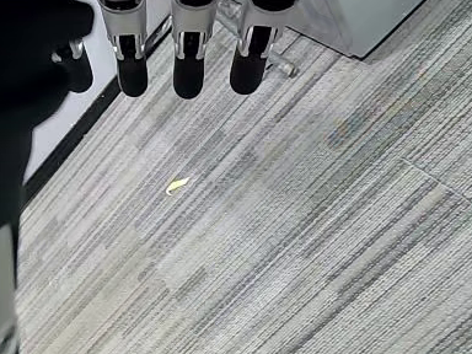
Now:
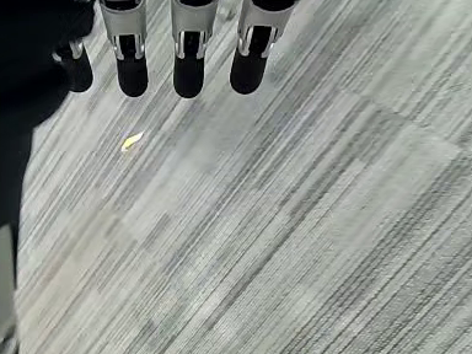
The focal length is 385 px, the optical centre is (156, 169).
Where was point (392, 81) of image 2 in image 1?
[468, 164]
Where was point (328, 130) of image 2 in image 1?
[390, 207]
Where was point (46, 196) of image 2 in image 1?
[85, 227]
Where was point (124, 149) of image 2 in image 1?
[169, 191]
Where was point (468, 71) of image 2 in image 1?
out of view
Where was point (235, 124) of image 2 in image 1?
[286, 184]
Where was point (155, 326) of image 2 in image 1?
out of view
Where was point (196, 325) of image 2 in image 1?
out of view
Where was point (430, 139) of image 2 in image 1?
out of view
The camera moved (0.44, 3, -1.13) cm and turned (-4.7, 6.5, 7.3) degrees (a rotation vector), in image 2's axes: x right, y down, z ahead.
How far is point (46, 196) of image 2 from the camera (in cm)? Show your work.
Same point in image 1: (85, 227)
Lens distortion: small
Without the rotation = (85, 227) rotated by (4.7, -6.5, -7.3) degrees = (46, 208)
Disparity in y = 208 − 196 = 12 px
Pixels from centre = 208 − 169 = 39 px
Depth = (focal length × move down − pixels from centre × move ahead) ÷ disparity = (385 × 3 − 39 × (-1.13)) ÷ 12 = (1155 − (-44.07)) ÷ 12 = 1199.07 ÷ 12 = 99.9 cm
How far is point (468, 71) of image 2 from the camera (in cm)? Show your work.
Same point in image 1: out of view, so can't triangulate
Depth by eye ≈ 55.1 cm
